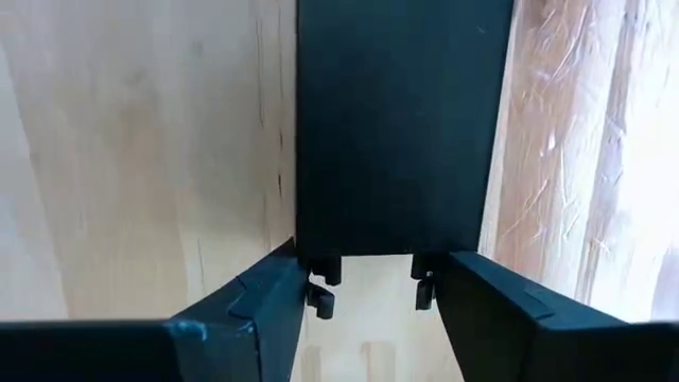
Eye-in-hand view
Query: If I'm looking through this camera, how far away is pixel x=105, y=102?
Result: 12 cm
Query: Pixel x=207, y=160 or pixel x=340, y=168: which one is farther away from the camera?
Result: pixel x=207, y=160
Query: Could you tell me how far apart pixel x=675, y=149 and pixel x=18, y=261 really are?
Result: 27 cm
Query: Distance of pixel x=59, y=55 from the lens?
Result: 11 cm
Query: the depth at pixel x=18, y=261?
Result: 13 cm
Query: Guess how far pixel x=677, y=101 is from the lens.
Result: 15 cm
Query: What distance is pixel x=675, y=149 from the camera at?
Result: 15 cm
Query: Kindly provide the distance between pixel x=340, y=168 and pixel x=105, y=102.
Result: 9 cm
